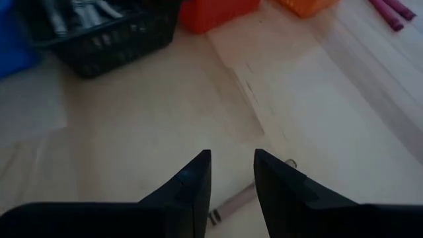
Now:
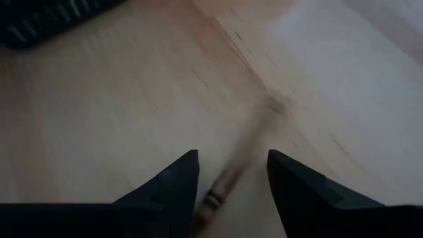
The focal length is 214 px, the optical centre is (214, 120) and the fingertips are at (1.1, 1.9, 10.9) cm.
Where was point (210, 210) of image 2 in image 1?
[211, 224]
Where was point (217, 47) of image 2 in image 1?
[231, 93]
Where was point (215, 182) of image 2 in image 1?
[220, 206]
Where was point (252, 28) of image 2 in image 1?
[260, 80]
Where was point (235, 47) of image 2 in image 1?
[245, 94]
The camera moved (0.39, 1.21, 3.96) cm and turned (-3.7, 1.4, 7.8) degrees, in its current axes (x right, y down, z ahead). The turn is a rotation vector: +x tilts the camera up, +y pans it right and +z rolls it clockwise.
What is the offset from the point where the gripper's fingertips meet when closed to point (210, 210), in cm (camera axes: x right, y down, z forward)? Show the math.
In image 1: (211, 224)
Lens distortion: small
Corrected for the turn = (211, 224) rotated by (3.7, -1.4, -7.8) degrees = (219, 207)
Shift in x = 219 - 210 = 9 px, too small to triangulate
Estimated depth ≈ 9.8 cm
Right of the camera = (x - centre x) · depth / focal length = (210 - 214) · 9.8 / 214 = -0.2 cm
Down from the camera = (y - centre y) · depth / focal length = (210 - 120) · 9.8 / 214 = 4.1 cm
Offset = (right, down, depth) - fingertips = (-0.2, 4.1, 9.8) - (1.1, 1.9, 10.9) = (-1.3, 2.2, -1.1) cm
Between the fingers? maybe
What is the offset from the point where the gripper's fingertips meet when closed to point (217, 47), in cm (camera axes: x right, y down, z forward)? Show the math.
In image 1: (231, 93)
Lens distortion: small
Corrected for the turn = (231, 93) rotated by (3.7, -1.4, -7.8) degrees = (221, 77)
Shift in y = 77 - 47 = 30 px
Pixels from centre = 77 - 120 = -43 px
Depth = (focal length · move down - pixels from centre · move ahead) / shift = (214 · 1.21 - (-43) · 3.96) / 30 = (258.94 - (-170.28)) / 30 = 429.22 / 30 = 14.3 cm
Right of the camera = (x - centre x) · depth / focal length = (217 - 214) · 14.3 / 214 = 0.2 cm
Down from the camera = (y - centre y) · depth / focal length = (47 - 120) · 14.3 / 214 = -4.9 cm
Offset = (right, down, depth) - fingertips = (0.2, -4.9, 14.3) - (1.1, 1.9, 10.9) = (-0.9, -6.8, 3.4) cm
Between the fingers? no
